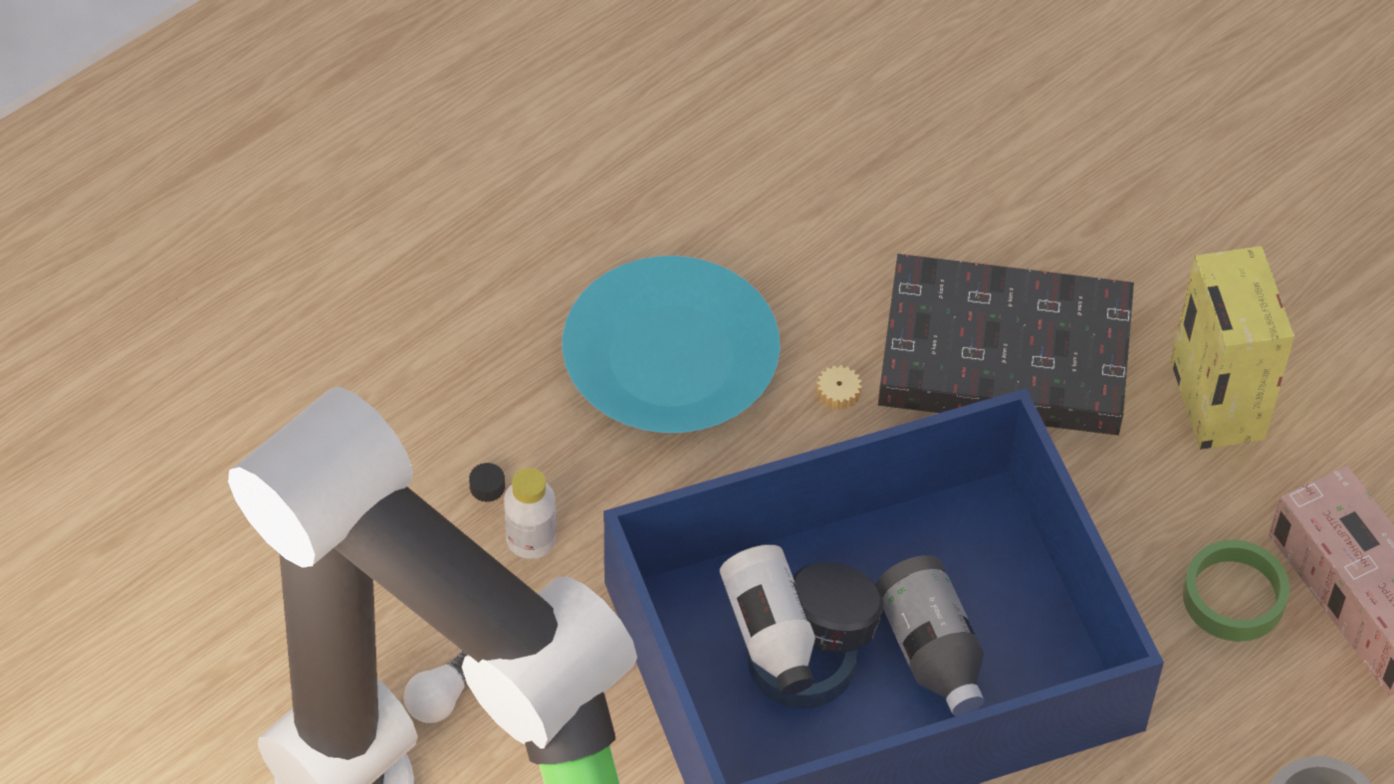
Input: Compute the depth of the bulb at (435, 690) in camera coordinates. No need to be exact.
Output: 2.9 metres
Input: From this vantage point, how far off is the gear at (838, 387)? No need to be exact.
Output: 3.1 metres
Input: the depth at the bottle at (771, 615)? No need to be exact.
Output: 2.8 metres
